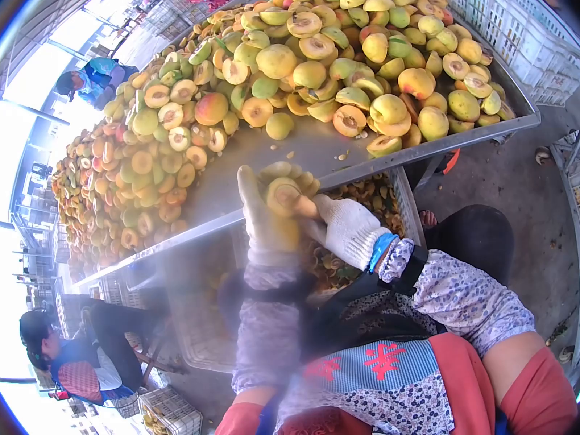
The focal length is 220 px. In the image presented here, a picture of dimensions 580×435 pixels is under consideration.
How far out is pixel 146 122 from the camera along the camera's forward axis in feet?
1.199

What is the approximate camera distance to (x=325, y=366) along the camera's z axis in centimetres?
22.1

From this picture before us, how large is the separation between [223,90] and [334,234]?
383 millimetres

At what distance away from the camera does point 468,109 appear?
0.816 feet

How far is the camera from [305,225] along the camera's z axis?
0.304m

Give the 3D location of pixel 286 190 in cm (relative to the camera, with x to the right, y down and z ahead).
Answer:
(-0.5, -3.7, 30.4)

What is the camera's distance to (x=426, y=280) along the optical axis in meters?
0.222

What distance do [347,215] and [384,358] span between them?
185 mm

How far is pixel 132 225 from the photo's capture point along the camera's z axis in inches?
20.58

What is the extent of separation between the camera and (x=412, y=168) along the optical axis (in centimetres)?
59.3

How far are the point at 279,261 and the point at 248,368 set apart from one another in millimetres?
170

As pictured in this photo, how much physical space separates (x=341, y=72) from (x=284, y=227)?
0.902ft

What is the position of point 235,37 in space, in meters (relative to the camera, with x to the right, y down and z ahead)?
(-0.113, -0.367, 0.334)

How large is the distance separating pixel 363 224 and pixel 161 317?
116.5cm

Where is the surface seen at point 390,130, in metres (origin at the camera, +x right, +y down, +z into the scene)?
(0.156, -0.137, 0.304)

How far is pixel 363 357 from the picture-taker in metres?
0.215

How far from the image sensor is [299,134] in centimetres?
42.9
